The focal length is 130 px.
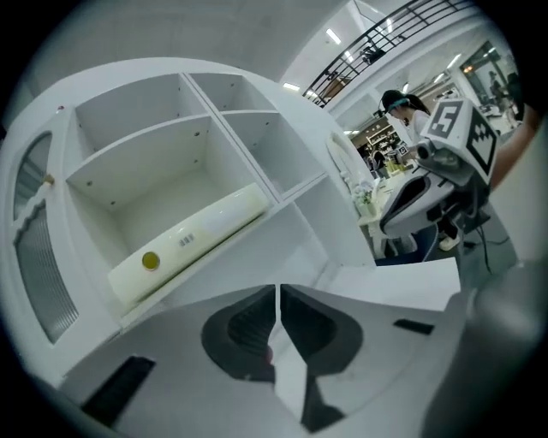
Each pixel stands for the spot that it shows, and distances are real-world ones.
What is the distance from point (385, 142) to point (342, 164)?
666.7cm

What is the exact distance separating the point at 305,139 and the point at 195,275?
2.083 feet

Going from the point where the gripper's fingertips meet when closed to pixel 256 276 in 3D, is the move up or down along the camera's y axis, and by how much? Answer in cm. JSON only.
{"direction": "down", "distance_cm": 18.1}

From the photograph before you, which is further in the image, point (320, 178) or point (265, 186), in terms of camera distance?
point (320, 178)

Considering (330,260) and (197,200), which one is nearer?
(197,200)

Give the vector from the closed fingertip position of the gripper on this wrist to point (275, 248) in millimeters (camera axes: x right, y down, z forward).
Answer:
(-11, 84, 437)

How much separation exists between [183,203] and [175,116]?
1.401 feet

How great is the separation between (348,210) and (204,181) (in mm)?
589

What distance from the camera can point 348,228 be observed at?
521 millimetres

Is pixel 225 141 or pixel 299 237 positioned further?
pixel 299 237

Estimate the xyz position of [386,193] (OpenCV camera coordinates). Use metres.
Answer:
(0.997, -0.209, 0.941)

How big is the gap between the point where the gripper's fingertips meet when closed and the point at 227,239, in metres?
0.155

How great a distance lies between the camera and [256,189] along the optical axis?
262 mm

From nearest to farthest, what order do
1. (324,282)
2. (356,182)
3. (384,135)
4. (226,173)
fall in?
(226,173) → (324,282) → (356,182) → (384,135)

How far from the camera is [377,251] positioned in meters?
0.943

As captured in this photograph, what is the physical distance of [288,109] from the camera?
3.192 ft

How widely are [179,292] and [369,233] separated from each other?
1.318m

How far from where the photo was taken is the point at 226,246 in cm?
22.6

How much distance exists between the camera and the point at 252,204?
24.8 centimetres

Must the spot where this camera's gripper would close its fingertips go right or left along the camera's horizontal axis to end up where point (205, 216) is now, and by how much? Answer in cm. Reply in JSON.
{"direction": "left", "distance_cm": 12.6}

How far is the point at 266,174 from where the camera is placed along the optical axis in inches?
24.62

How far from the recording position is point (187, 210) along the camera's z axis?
397mm

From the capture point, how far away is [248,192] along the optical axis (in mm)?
251

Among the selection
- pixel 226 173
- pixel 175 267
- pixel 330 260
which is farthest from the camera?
pixel 330 260

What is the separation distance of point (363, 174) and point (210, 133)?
1.682 m

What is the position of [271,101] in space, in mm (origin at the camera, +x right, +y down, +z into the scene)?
(-21, -484, 430)

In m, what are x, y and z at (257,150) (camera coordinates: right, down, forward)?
(-0.096, -0.343, 0.612)
